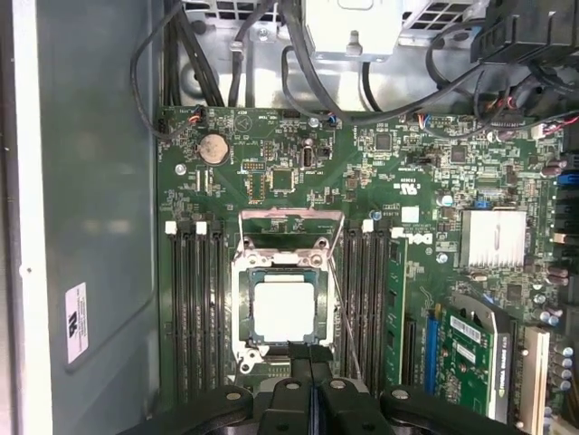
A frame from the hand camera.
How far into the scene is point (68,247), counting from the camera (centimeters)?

That's 14 cm.

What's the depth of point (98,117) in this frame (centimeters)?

It's about 17 cm away.

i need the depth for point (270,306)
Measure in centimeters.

It's about 26 cm away.

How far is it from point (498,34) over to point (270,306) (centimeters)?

It's about 22 cm.

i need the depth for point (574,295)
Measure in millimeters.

273 mm, roughly.

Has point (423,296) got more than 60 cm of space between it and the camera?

no

